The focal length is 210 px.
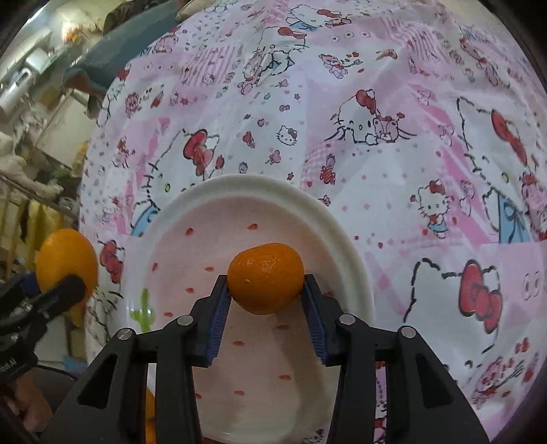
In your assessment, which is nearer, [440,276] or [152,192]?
[440,276]

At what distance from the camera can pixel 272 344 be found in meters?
0.13

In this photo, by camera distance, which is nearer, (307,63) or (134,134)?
(307,63)

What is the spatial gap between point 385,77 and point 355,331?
20.6 cm

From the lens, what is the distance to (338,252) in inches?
4.28

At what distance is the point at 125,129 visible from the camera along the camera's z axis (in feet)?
0.84

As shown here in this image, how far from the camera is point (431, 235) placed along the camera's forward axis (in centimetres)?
9.8

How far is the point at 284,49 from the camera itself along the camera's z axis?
182 mm

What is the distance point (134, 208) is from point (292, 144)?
0.18 m

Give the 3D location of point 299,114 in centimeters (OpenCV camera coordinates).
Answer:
(3.0, -9.7, 16.1)

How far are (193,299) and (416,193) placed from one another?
18.4 cm

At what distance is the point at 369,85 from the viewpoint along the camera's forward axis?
138mm

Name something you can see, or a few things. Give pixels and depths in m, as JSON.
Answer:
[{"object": "table", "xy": [410, 153], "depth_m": 0.119}, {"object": "small mandarin", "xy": [266, 278], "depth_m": 0.100}]

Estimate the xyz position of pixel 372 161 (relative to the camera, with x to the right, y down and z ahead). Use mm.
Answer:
(77, -47, 132)

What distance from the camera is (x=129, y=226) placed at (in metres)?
0.20

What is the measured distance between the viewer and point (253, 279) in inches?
4.02

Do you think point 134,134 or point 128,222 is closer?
point 128,222

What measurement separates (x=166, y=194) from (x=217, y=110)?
11.0cm
